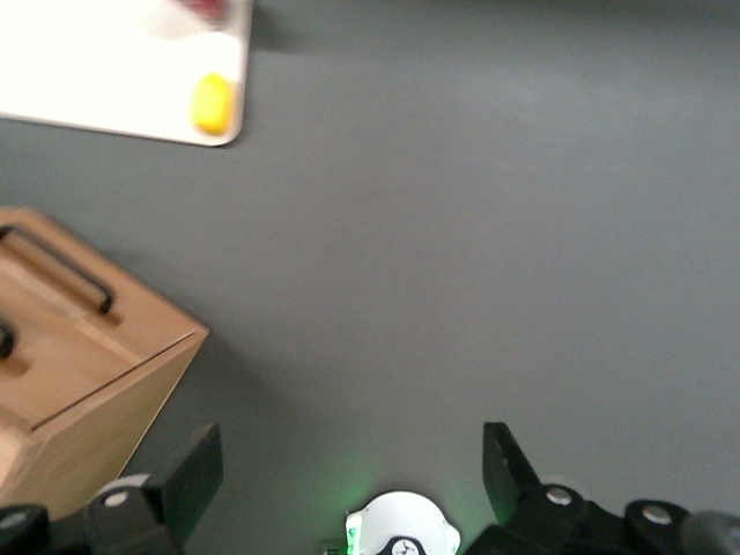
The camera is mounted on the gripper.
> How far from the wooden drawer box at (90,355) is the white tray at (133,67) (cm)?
About 40.7cm.
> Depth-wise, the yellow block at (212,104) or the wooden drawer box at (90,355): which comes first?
The wooden drawer box.
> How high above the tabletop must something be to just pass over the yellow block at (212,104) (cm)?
About 3.4cm.
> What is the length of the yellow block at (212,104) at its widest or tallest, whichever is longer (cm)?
About 7.8cm.
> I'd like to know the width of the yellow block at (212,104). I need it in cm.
About 5.5cm.
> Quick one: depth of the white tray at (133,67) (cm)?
About 62.4cm.
